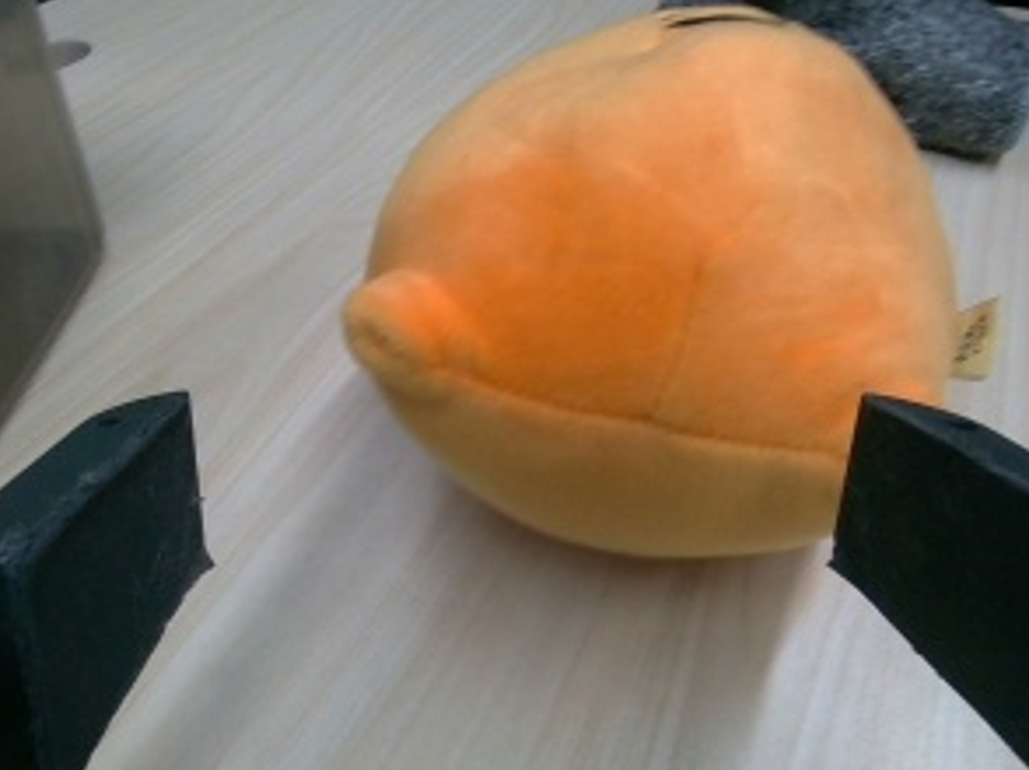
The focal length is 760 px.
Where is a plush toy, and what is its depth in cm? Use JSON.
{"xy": [673, 257], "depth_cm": 11.6}
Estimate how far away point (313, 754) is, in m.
0.16
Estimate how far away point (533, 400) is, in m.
0.13
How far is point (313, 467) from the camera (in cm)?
21.2
